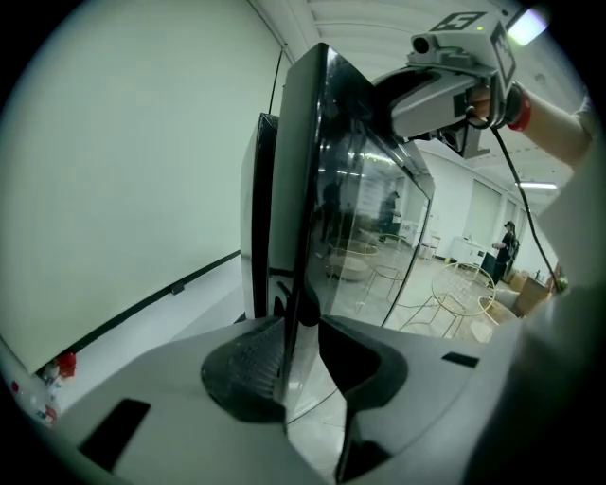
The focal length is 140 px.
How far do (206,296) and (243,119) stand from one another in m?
1.177

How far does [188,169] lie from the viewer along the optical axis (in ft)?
1.813

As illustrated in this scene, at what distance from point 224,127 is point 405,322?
2.329 m

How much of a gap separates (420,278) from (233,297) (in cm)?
291.3

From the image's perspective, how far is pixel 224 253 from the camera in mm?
955

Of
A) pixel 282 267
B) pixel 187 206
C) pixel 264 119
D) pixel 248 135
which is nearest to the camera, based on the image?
pixel 282 267

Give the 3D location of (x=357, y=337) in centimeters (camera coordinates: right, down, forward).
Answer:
(3.3, 5.5, 7.3)

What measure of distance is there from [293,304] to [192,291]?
0.920 meters

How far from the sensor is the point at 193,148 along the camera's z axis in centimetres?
53.5

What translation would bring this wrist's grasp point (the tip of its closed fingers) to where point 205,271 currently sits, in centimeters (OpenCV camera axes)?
(-68.1, 13.9, 78.9)

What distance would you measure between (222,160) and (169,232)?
20.29 inches

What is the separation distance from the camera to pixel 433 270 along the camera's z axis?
255.5cm

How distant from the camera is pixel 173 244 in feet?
1.879

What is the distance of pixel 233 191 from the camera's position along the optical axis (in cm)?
90.0

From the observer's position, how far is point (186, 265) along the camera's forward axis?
2.169 ft

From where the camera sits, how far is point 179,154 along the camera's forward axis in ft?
1.572

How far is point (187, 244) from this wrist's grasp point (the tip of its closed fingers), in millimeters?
823

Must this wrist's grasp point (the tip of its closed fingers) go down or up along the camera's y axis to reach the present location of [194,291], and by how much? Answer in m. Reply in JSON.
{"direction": "down", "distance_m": 0.229}

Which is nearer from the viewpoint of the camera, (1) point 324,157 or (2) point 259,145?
(1) point 324,157

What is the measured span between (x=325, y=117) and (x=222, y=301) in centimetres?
89.9

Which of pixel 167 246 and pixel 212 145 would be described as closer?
pixel 167 246

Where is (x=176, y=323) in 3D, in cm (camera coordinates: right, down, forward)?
(-59.9, 38.3, 50.6)

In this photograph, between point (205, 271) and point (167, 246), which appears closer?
point (167, 246)

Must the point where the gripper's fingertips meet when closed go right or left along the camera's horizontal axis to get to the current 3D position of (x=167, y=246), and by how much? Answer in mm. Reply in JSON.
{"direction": "left", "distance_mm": 649}

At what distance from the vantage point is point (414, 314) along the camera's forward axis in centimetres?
136.4

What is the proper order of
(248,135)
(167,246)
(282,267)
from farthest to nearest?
(248,135) → (167,246) → (282,267)

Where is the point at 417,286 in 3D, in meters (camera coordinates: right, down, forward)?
(1.879, 0.685, 1.893)
